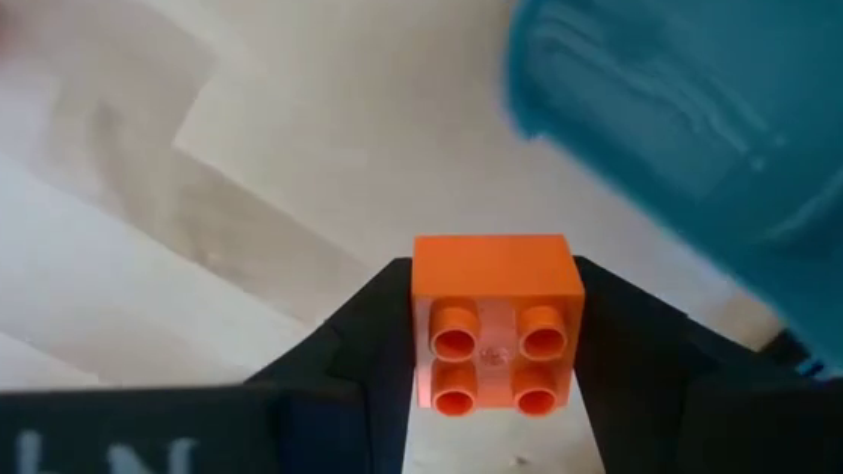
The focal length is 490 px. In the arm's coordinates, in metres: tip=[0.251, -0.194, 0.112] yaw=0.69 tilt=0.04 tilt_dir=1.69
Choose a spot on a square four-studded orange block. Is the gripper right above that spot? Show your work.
Square four-studded orange block: at (496, 320)
Spot straight below the gripper: (480, 284)
Gap right in the picture ≈ 0.000 m
Gap up in the picture ≈ 0.004 m
Picture right, in the arm's axes = (cos(yaw), sin(yaw)) = (cos(0.69), sin(0.69)) = (0.771, 0.637)
Picture up, in the arm's axes = (-sin(yaw), cos(yaw)) = (-0.637, 0.771)
Move = gap right × picture right + gap up × picture up = 0.000 × (0.771, 0.637) + 0.004 × (-0.637, 0.771) = (-0.003, 0.003) m
Target = tip + move = (0.251, -0.194) + (-0.003, 0.003) = (0.248, -0.191) m
Length of the move = √((-0.003)² + 0.003²) = 0.004 m
Lined up (within 0.02 m)? 0.004 < 0.02, so yes
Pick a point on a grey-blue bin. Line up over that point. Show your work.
Grey-blue bin: at (724, 97)
Spot straight below the gripper: (480, 284)
Gap right in the picture ≈ 0.127 m
Gap up in the picture ≈ 0.028 m
Picture right, in the arm's axes = (cos(yaw), sin(yaw)) = (cos(0.69), sin(0.69)) = (0.771, 0.637)
Picture up, in the arm's axes = (-sin(yaw), cos(yaw)) = (-0.637, 0.771)
Move = gap right × picture right + gap up × picture up = 0.127 × (0.771, 0.637) + 0.028 × (-0.637, 0.771) = (0.080, 0.102) m
Target = tip + move = (0.251, -0.194) + (0.080, 0.102) = (0.331, -0.092) m
Length of the move = √(0.080² + 0.102²) = 0.130 m
Lined up already (within 0.02 m)? 0.130 ≥ 0.02, so no
